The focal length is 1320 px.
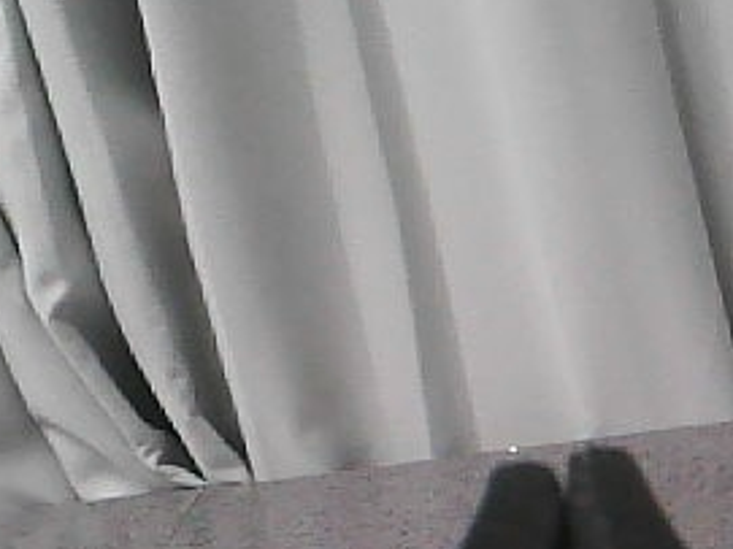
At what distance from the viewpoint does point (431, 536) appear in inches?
27.48

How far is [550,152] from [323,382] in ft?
0.653

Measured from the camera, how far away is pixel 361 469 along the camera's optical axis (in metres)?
0.792

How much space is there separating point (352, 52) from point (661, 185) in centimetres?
18.4

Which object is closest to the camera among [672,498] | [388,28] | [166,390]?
[672,498]

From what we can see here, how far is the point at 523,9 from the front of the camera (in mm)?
671

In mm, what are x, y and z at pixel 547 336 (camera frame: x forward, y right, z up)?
(755, 103, -36)

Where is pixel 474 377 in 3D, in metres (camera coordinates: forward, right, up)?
(0.784, 0.064, -0.061)

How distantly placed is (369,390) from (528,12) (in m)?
0.252

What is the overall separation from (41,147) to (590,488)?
0.668 meters

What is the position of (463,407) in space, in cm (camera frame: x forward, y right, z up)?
(79.5, 5.8, -7.9)

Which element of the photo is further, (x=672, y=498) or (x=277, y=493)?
(x=277, y=493)

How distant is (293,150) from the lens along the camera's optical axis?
75.0 centimetres

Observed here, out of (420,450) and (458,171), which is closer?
(458,171)

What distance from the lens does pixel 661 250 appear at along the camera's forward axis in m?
0.708

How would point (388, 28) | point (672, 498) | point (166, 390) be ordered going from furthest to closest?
point (166, 390) > point (388, 28) > point (672, 498)

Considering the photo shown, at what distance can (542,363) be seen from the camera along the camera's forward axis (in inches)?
29.97

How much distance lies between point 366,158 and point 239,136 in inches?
2.77

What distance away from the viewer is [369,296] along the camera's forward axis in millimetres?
777

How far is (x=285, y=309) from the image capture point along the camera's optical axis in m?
0.770

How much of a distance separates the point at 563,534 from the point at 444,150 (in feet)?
2.132

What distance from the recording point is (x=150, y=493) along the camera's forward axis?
32.57 inches

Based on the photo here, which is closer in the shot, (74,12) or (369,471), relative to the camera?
(74,12)
